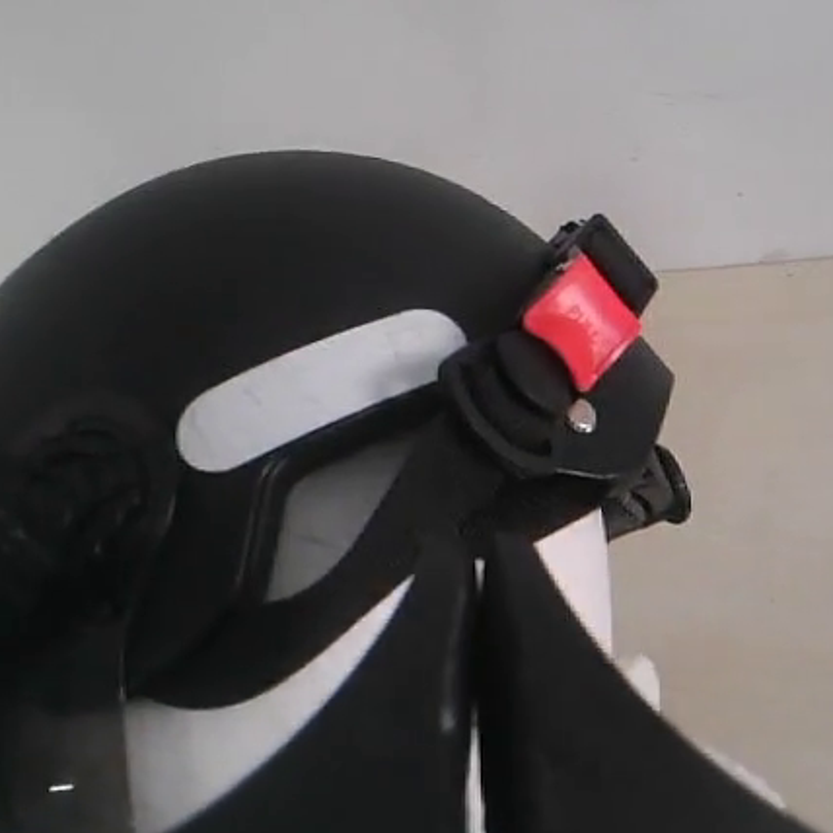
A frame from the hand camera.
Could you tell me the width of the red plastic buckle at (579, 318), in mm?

24 mm

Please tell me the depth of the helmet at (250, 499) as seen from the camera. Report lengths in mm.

188 mm

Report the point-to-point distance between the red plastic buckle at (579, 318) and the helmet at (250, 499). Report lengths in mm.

80 mm

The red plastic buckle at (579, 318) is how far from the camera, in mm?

214 mm

